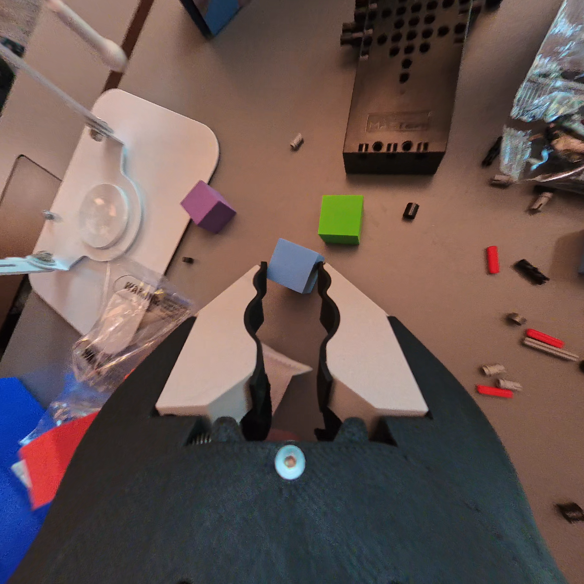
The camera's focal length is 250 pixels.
What's the distance from my viewpoint to the light blue cube seen at (292, 268)?
(A) 14.2 cm
(B) 5.7 cm
(C) 9.0 cm
Answer: (A)
Which is the more faraway one, the spot at (128, 57) or the green cube seen at (340, 219)?
(A) the spot at (128, 57)
(B) the green cube seen at (340, 219)
Answer: (A)
Find out if the spot at (156, 241) is farther than 30 cm from the camera
(A) Yes
(B) No
Answer: (B)
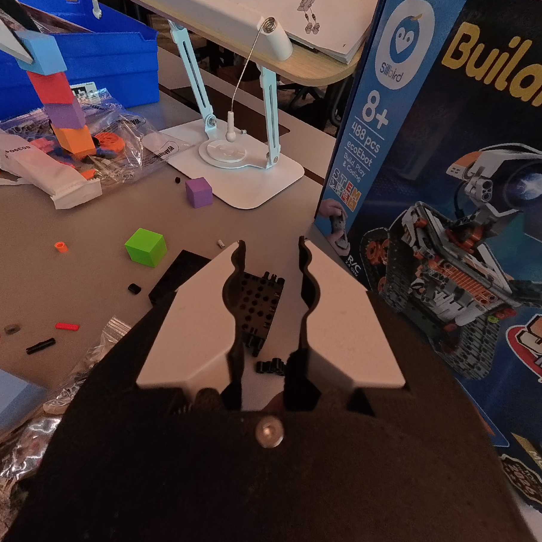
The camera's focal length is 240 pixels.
What's the distance from my viewpoint to the black perforated plate seen at (257, 304)?
(A) 32.7 cm
(B) 21.4 cm
Answer: (B)
Which is the more faraway one, the white stand seen at (233, 170) or the loose purple cube seen at (199, 192)?
(A) the loose purple cube
(B) the white stand
Answer: (B)
Find out if the large toy box seen at (451, 195) is farther than 8.6 cm from the camera
(A) Yes
(B) No
Answer: (A)
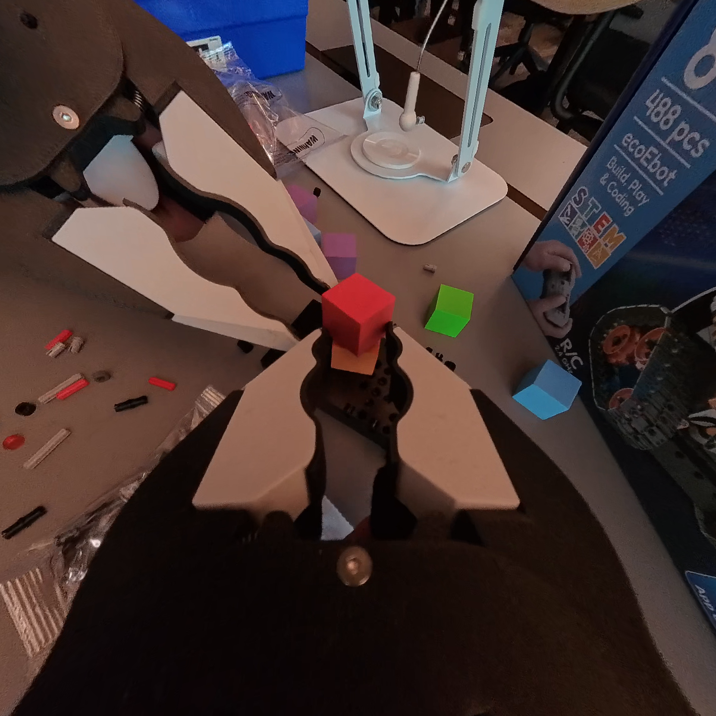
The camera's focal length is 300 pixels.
What's the distance from my viewpoint to the orange cube seen at (354, 362)?
(A) 30.9 cm
(B) 15.8 cm
Answer: (B)
Which is the more faraway one, the tall blue cardboard box seen at (635, 217) or the red cube seen at (358, 311)?
(A) the tall blue cardboard box
(B) the red cube
Answer: (A)
Find out if the spot at (125, 326) is farther than 8.4 cm from the camera
(A) No
(B) Yes
Answer: (B)
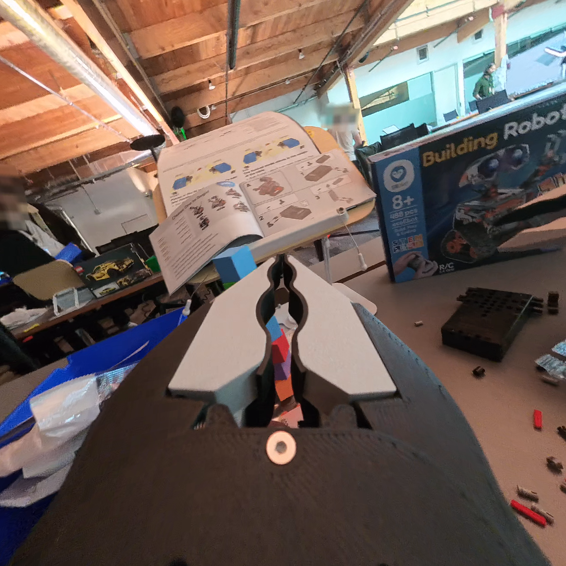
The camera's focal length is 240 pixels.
What's the distance from my viewpoint to the spot at (26, 486)?
(A) 22.6 cm
(B) 85.2 cm
(C) 165.5 cm
(D) 43.9 cm
Answer: (A)
Which is the more faraway one, the spot at (313, 275) or the open booklet seen at (260, 189)?
(A) the spot at (313, 275)
(B) the open booklet seen at (260, 189)
Answer: (B)
Find out if the spot at (32, 325) is farther than 73 cm from the camera
(A) Yes
(B) No
Answer: (A)
